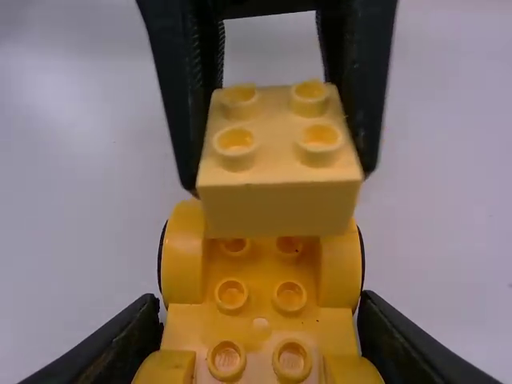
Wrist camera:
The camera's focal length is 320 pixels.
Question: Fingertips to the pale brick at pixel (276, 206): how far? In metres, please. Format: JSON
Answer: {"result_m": 0.043}

